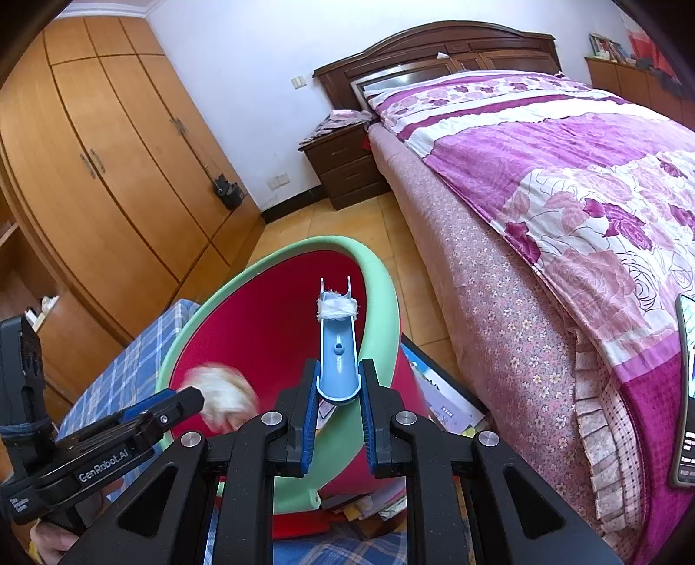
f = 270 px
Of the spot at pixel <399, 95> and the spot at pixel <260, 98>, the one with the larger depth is the spot at pixel <260, 98>.
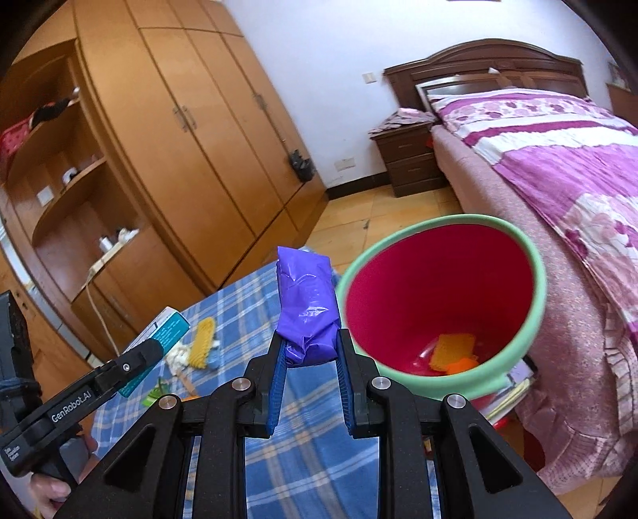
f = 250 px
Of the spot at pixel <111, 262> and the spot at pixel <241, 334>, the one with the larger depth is the spot at pixel <111, 262>.
